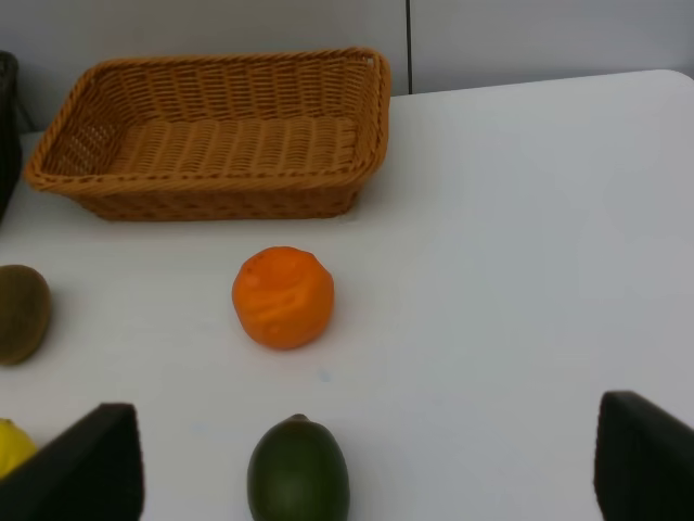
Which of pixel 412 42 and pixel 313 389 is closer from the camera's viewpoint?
pixel 313 389

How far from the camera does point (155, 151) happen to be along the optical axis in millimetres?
644

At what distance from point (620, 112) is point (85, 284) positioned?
50.1 centimetres

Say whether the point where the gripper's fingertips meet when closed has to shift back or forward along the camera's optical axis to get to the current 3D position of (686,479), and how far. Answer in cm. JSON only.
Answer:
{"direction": "back", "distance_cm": 2.9}

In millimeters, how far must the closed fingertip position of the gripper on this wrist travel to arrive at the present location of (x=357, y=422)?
308

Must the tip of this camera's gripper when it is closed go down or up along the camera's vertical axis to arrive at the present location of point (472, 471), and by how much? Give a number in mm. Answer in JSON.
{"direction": "down", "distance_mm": 92}

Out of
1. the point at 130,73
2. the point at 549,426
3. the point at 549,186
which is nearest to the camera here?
the point at 549,426

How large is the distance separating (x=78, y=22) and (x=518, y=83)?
0.454 m

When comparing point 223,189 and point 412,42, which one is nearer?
point 223,189

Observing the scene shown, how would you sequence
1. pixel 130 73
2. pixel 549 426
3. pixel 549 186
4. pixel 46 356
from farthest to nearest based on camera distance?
1. pixel 130 73
2. pixel 549 186
3. pixel 46 356
4. pixel 549 426

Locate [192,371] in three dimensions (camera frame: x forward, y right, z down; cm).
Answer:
(46.0, -10.7, 7.5)

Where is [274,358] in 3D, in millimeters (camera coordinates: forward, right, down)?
(460, -49, 66)

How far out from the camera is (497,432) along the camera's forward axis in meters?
0.406

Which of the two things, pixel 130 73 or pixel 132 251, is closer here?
pixel 132 251

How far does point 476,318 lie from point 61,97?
52.6 cm

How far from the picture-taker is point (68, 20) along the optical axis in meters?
0.654

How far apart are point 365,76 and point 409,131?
0.217 feet

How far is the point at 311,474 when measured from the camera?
34.2cm

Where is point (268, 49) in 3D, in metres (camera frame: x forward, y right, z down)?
(0.676, -0.079, -0.222)

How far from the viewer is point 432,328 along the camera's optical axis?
0.465 meters

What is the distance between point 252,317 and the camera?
429mm

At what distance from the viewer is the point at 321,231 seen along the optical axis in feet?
1.791

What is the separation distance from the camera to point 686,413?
1.325ft

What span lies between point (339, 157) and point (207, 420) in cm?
28.2

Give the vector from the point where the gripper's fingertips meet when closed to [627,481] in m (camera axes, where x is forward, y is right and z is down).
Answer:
(-0.012, 0.041, 0.005)

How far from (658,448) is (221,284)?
44.1cm

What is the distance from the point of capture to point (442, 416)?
417 mm
